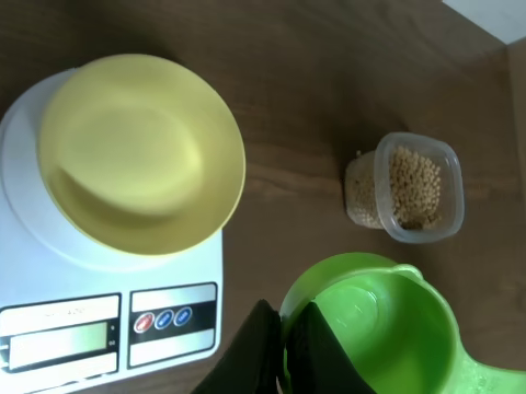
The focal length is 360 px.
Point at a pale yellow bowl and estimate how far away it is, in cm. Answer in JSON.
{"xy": [140, 153], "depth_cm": 24.1}
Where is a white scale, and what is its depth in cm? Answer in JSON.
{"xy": [33, 317], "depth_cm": 21.5}
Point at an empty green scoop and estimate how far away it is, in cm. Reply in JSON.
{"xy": [379, 327], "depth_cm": 10.9}
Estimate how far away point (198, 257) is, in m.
0.282
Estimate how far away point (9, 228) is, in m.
0.209
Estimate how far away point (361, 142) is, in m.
0.454
